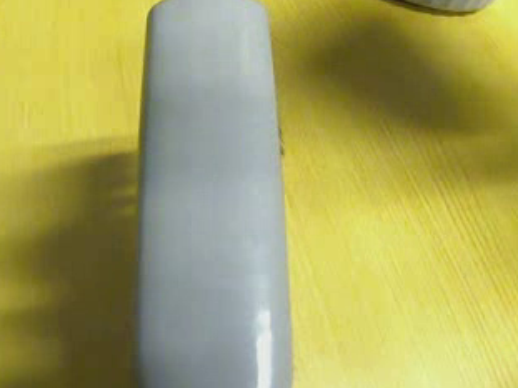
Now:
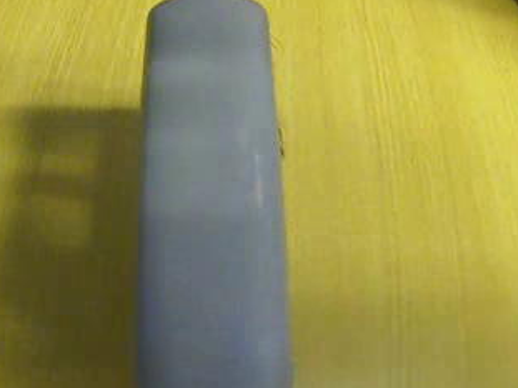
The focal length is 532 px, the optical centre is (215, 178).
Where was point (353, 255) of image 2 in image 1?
hidden
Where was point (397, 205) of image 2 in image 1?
hidden
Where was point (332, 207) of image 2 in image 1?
hidden
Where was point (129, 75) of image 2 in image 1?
out of view
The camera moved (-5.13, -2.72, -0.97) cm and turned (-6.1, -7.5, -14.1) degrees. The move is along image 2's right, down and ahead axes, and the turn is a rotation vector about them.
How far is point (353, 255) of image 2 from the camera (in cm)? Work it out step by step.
Match in image 1: hidden, so can't triangulate
Estimated depth ≈ 25.4 cm
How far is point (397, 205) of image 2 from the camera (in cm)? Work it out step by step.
Match in image 1: hidden, so can't triangulate
Estimated depth ≈ 27.3 cm
